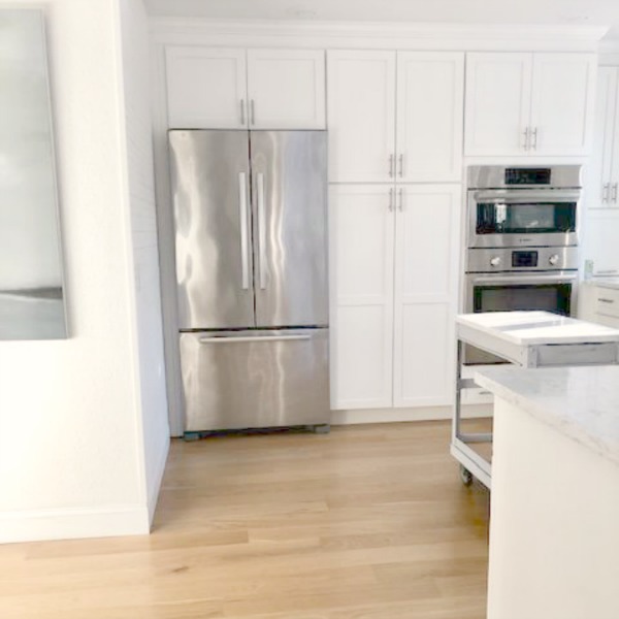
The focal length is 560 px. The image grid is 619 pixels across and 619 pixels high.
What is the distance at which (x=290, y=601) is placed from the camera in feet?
6.52

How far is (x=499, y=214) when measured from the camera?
356 centimetres

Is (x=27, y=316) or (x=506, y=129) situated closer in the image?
(x=27, y=316)

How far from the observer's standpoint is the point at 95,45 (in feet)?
7.09

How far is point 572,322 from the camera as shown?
2459 millimetres

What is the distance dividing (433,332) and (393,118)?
1.39 metres

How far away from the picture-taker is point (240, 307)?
3.40m

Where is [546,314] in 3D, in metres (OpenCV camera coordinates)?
(1.16, 0.02, 2.74)

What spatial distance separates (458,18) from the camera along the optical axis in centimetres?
327

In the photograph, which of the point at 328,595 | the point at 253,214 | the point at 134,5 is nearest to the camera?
the point at 328,595

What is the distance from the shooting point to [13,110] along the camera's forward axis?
2129mm

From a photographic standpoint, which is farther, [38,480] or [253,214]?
[253,214]

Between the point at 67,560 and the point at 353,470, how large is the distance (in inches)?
57.3

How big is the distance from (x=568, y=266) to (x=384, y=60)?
1.76 meters

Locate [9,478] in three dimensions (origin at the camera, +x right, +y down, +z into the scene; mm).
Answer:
(-1257, 707, 2340)

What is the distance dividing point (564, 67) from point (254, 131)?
79.4 inches

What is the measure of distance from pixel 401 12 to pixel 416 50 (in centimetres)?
29

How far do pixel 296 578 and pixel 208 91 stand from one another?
266 cm

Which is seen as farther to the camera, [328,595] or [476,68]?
[476,68]

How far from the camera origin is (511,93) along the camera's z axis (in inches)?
138

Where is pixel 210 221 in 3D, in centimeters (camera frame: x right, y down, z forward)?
(-58, -52, 330)

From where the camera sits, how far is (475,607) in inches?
76.6

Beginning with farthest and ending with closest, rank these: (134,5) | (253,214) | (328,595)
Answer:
1. (253,214)
2. (134,5)
3. (328,595)
